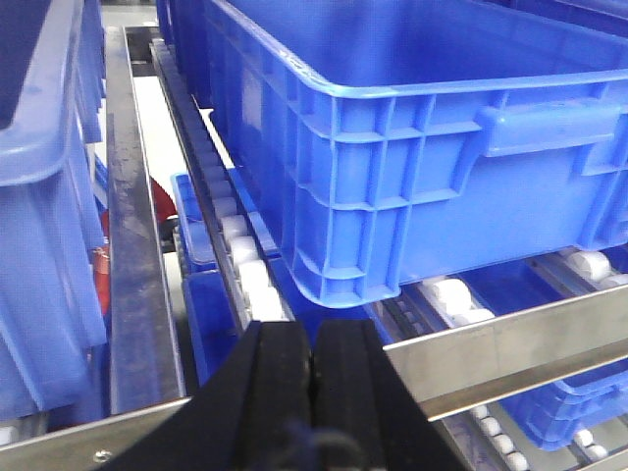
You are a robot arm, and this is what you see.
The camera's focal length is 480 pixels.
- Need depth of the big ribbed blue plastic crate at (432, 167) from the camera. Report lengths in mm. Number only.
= 305
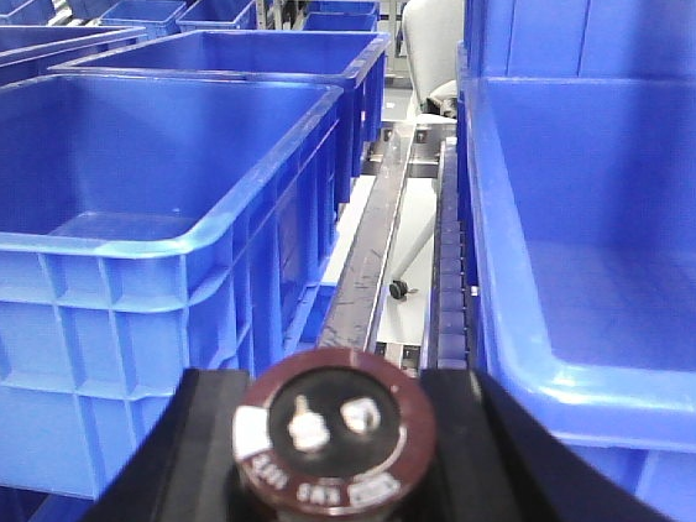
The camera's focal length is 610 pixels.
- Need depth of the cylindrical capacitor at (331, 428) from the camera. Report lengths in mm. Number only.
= 88
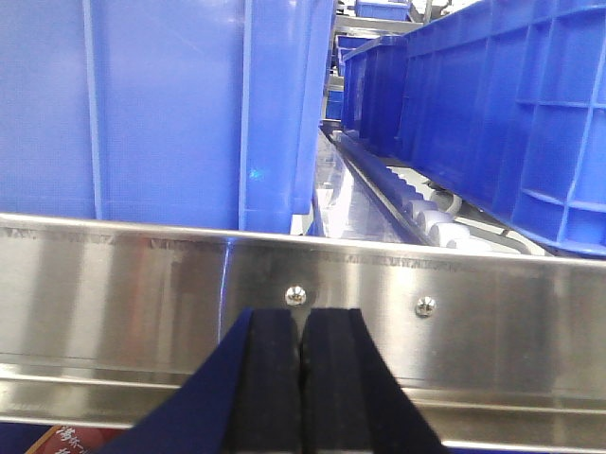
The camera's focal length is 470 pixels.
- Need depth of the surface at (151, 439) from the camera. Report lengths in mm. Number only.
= 68
